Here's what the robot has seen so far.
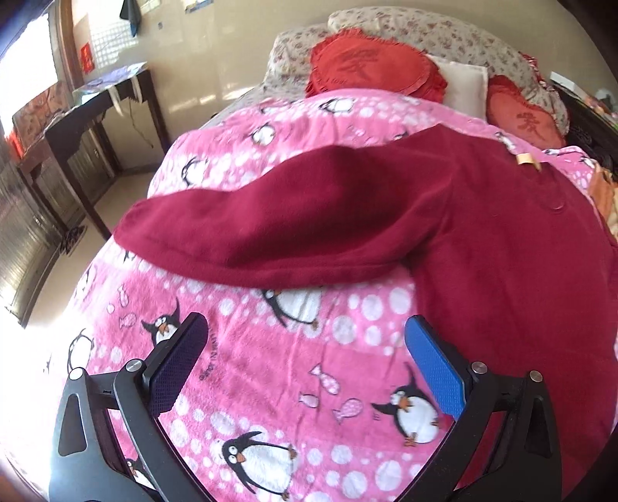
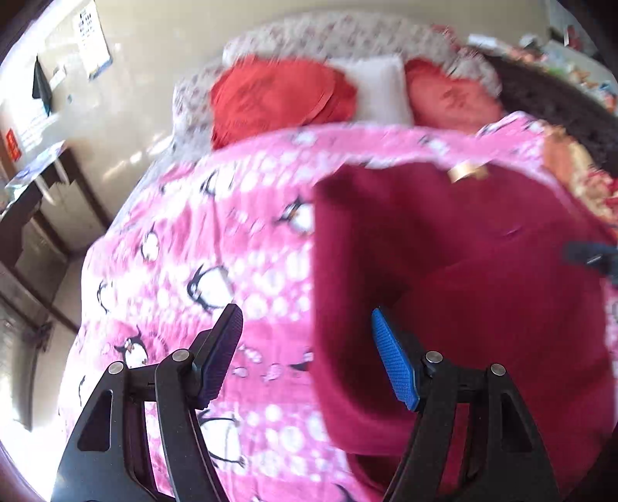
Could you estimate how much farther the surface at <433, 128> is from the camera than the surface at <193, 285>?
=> The distance from the camera to the surface at <433, 128> exceeds that to the surface at <193, 285> by 40.0 centimeters.
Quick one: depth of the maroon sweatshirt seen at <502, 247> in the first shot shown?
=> Measured from the camera, the maroon sweatshirt seen at <502, 247> in the first shot shown is 16.7 centimeters away.
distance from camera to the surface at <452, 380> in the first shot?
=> Seen from the camera, the surface at <452, 380> in the first shot lies at a depth of 6.3 centimeters.
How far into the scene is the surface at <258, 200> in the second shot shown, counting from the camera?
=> Looking through the camera, the surface at <258, 200> in the second shot shown is about 23.8 centimeters away.
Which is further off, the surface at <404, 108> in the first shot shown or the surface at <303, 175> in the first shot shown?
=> As for the surface at <404, 108> in the first shot shown and the surface at <303, 175> in the first shot shown, the farther away is the surface at <404, 108> in the first shot shown.
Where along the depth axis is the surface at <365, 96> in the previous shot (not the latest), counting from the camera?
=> Looking through the camera, the surface at <365, 96> in the previous shot (not the latest) is about 29.1 centimeters away.
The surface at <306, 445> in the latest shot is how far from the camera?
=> The scene depth at the surface at <306, 445> in the latest shot is 13.4 centimeters.
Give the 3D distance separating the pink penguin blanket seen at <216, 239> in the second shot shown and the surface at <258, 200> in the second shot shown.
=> The pink penguin blanket seen at <216, 239> in the second shot shown and the surface at <258, 200> in the second shot shown are 5.9 centimeters apart.
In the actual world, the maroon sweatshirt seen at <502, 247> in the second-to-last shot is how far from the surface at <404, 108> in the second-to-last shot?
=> The surface at <404, 108> in the second-to-last shot lies at a distance from the maroon sweatshirt seen at <502, 247> in the second-to-last shot of about 23.3 centimeters.
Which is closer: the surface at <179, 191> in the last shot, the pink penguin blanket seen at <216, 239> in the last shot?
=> Between the surface at <179, 191> in the last shot and the pink penguin blanket seen at <216, 239> in the last shot, the one closer to the camera is the pink penguin blanket seen at <216, 239> in the last shot.
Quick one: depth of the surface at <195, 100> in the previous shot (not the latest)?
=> The distance from the camera to the surface at <195, 100> in the previous shot (not the latest) is 113.4 centimeters.
